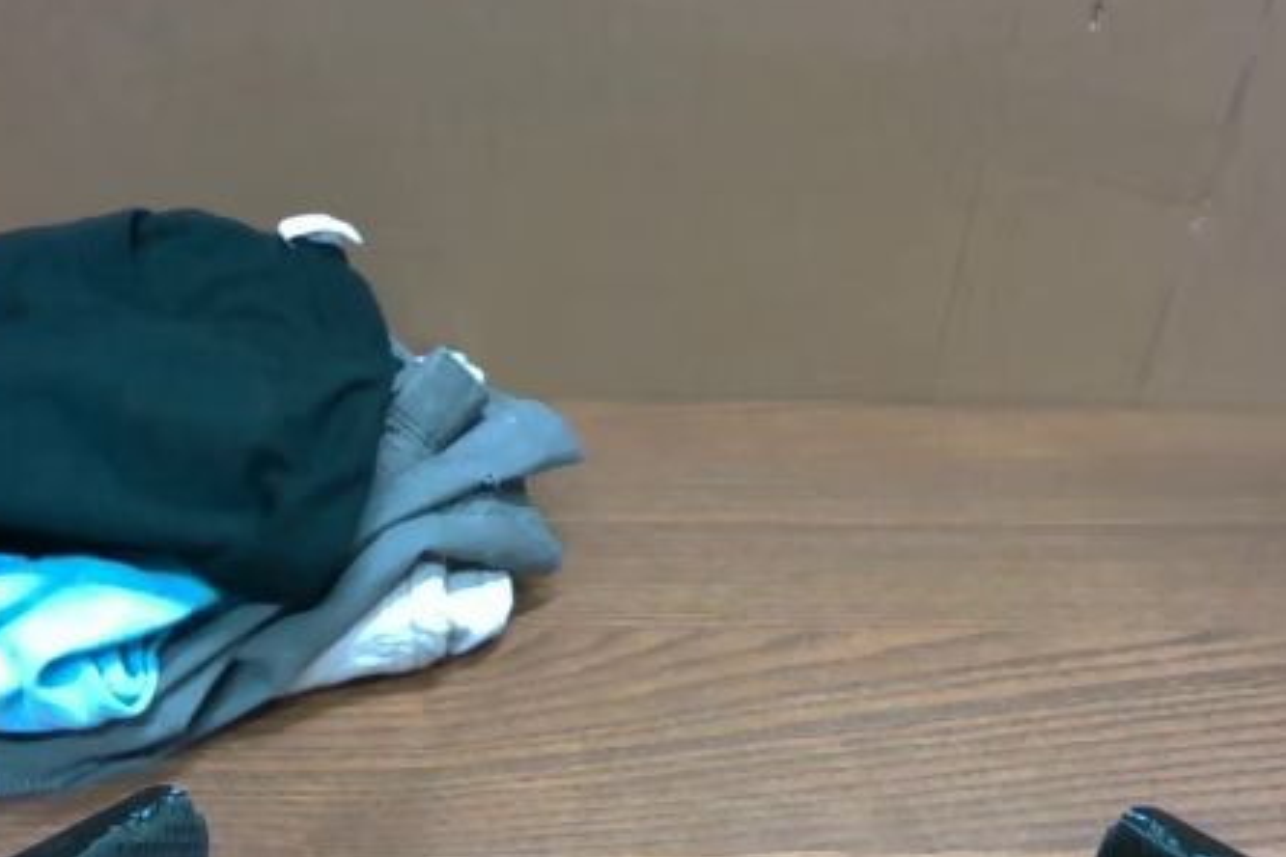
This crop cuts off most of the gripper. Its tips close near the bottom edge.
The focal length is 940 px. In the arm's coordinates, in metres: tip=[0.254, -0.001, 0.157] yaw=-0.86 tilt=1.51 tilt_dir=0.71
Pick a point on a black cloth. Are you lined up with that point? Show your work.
Black cloth: pixel (117, 400)
Going straight down, the gripper lands: below the picture
Offset right in the picture ≈ -0.175 m
Offset up in the picture ≈ 0.219 m
Picture right, in the arm's axes = (cos(yaw), sin(yaw)) = (cos(-0.86), sin(-0.86)) = (0.652, -0.758)
Picture up, in the arm's axes = (-sin(yaw), cos(yaw)) = (0.758, 0.652)
Move = offset right × picture right + offset up × picture up = -0.175 × (0.652, -0.758) + 0.219 × (0.758, 0.652) = (0.052, 0.275) m
New position = tip + move = (0.254, -0.001) + (0.052, 0.275) = (0.306, 0.274) m
Length of the move = √(0.052² + 0.275²) = 0.280 m
Lined up (within 0.02 m)? 0.280 ≥ 0.02, so no
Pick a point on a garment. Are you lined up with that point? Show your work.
Garment: pixel (1, 641)
Going straight down, the gripper lands: below the picture
Offset right in the picture ≈ -0.194 m
Offset up in the picture ≈ 0.161 m
Picture right, in the arm's axes = (cos(yaw), sin(yaw)) = (cos(-0.86), sin(-0.86)) = (0.652, -0.758)
Picture up, in the arm's axes = (-sin(yaw), cos(yaw)) = (0.758, 0.652)
Move = offset right × picture right + offset up × picture up = -0.194 × (0.652, -0.758) + 0.161 × (0.758, 0.652) = (-0.004, 0.252) m
New position = tip + move = (0.254, -0.001) + (-0.004, 0.252) = (0.250, 0.251) m
Length of the move = √((-0.004)² + 0.252²) = 0.252 m
Lined up (within 0.02 m)? 0.252 ≥ 0.02, so no
